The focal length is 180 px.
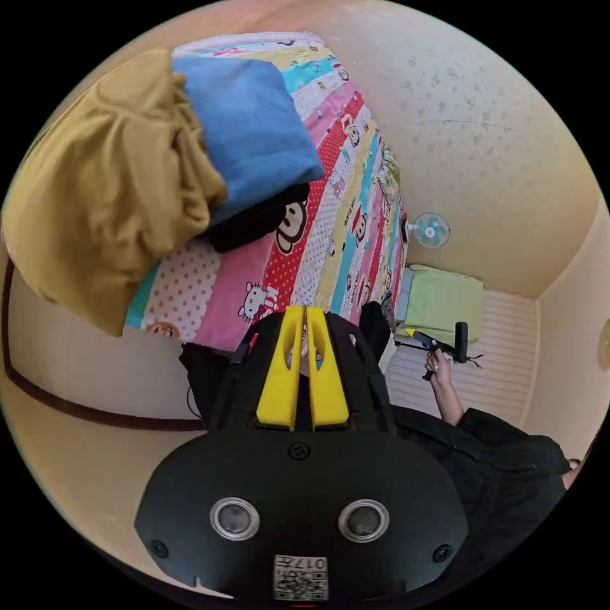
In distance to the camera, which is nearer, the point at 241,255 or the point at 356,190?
the point at 241,255

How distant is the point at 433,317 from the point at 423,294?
0.377m

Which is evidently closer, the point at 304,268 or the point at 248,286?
the point at 248,286

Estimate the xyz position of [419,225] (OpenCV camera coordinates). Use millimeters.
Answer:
(1193, -912, 1541)

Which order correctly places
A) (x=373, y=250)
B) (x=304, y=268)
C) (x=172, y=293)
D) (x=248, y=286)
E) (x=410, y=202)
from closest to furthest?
1. (x=172, y=293)
2. (x=248, y=286)
3. (x=304, y=268)
4. (x=373, y=250)
5. (x=410, y=202)

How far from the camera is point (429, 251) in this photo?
2115 millimetres

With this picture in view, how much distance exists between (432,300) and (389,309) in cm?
146.4

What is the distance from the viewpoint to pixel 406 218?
171.5 cm

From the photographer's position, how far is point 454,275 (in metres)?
2.164

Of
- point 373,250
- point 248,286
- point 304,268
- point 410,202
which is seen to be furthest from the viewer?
point 410,202

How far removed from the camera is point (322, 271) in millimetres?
658

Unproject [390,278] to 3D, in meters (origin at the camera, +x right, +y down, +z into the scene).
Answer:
(0.723, -0.287, 1.425)

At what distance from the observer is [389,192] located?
112.7 centimetres

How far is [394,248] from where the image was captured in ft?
4.682

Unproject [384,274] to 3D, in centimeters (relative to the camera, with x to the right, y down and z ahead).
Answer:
(59.1, -28.3, 126.8)

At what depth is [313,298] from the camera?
640 millimetres

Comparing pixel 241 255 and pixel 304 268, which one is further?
pixel 304 268

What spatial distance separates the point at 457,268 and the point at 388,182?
197.2cm

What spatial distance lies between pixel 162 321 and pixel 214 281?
0.454ft

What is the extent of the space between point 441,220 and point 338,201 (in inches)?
57.00

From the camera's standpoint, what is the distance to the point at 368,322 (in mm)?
1037

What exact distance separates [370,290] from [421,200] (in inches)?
54.35

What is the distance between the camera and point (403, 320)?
8.163 feet
